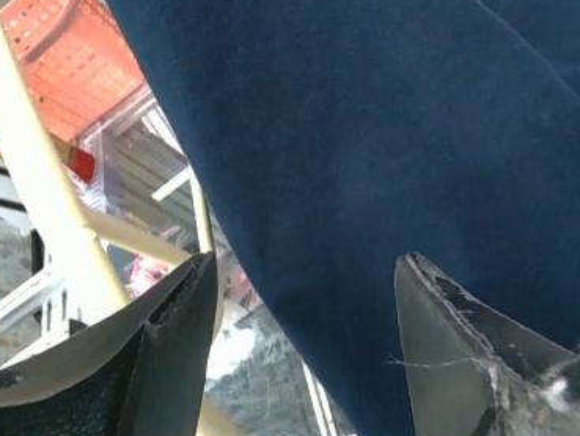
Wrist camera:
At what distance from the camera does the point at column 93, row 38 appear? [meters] Roughly 0.873 m from the viewpoint.
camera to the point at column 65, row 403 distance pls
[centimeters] I'd say 6.4 cm.
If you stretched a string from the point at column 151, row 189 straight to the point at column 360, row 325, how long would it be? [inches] I'd say 32.0 in.
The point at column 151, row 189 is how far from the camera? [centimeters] Somewhere near 94.7 cm.
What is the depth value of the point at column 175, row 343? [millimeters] I'd estimate 103 mm.
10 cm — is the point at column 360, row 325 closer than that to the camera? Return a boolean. False
